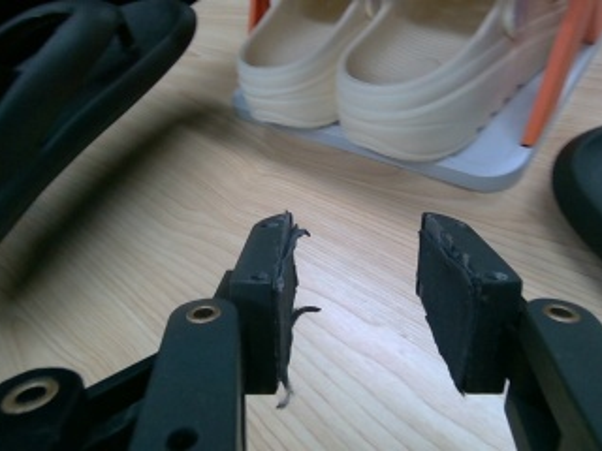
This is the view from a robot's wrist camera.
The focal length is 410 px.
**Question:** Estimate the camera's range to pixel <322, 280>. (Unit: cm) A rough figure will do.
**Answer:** Maybe 23 centimeters.

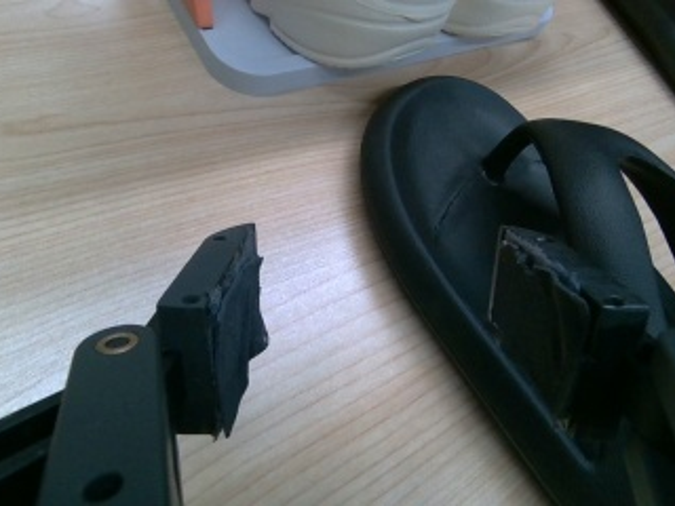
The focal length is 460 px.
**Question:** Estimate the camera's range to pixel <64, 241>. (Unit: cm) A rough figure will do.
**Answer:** Maybe 15 centimeters.

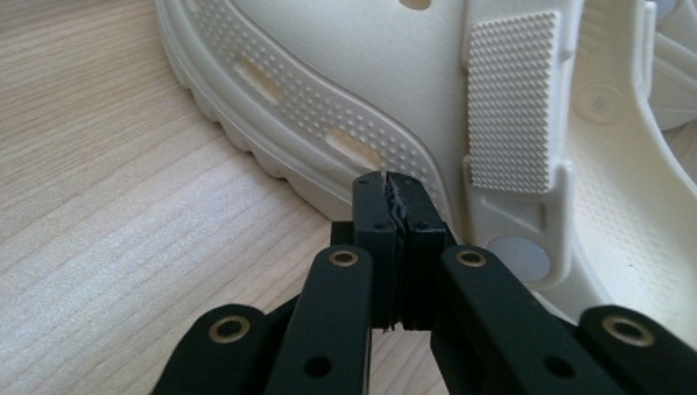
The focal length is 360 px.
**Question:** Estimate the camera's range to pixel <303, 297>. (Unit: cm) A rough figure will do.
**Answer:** Maybe 6 centimeters.

